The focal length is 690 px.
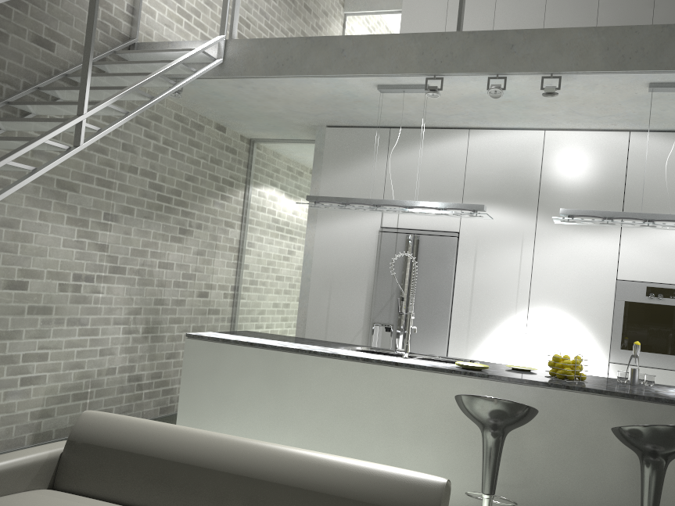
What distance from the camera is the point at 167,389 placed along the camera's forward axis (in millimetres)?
6784

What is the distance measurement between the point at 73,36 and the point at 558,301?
4.45m

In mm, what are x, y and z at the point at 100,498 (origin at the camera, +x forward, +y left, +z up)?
(3093, 1056, -1095)

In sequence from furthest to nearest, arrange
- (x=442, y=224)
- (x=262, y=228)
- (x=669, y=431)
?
(x=262, y=228)
(x=442, y=224)
(x=669, y=431)

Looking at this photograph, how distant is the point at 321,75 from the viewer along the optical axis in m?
5.28

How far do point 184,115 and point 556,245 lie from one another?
367cm

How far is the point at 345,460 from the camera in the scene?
9.35ft

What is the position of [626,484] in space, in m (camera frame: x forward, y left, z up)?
(3.90, -1.66, -1.33)

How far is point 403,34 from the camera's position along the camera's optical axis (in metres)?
5.06

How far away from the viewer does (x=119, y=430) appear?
10.5 feet

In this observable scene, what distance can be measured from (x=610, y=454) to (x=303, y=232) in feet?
14.3

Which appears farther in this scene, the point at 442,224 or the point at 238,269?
the point at 238,269

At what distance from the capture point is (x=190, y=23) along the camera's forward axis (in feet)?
22.0

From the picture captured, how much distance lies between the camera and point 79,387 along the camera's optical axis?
5653 millimetres

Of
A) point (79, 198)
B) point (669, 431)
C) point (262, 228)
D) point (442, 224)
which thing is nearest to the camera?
point (669, 431)

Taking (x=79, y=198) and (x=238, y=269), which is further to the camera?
(x=238, y=269)

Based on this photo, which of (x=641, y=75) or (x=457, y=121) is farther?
(x=457, y=121)

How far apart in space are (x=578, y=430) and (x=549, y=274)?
2176 mm

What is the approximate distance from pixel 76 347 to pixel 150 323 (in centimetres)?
95

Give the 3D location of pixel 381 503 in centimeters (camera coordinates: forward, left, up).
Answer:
(268, -17, -98)

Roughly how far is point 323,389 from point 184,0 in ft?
13.3

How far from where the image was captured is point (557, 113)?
5.59 m

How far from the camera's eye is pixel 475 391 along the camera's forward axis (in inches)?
168
